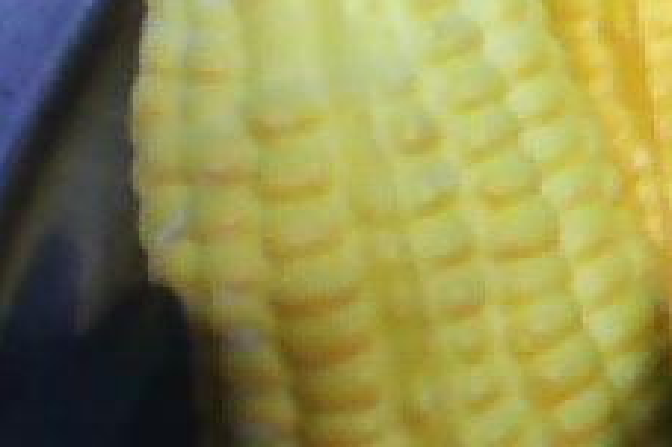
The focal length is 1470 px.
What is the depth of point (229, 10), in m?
0.10
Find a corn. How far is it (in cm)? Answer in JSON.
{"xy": [389, 223], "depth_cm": 10.0}
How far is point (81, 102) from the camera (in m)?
0.13
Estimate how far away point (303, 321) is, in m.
0.10
